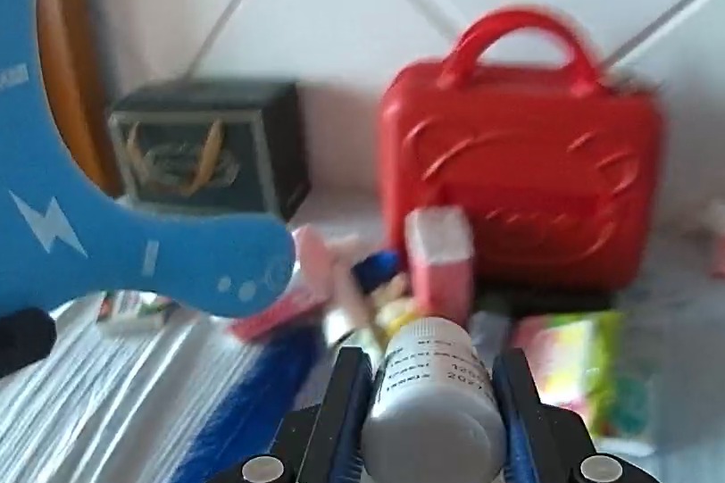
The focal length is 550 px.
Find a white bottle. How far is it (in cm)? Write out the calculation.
Position in the image: (435, 443)
Edges: (362, 433), (493, 394)
Size in the image = √((493 - 362)² + (433 - 394)²) = 137 px
Physical size ≈ 2.5 cm
Depth = focal length × physical size / size in the image = 550 × 2.5 / 137 = 10.0 cm
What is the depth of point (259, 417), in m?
0.44
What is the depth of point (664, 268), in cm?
65.4
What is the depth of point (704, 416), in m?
0.45
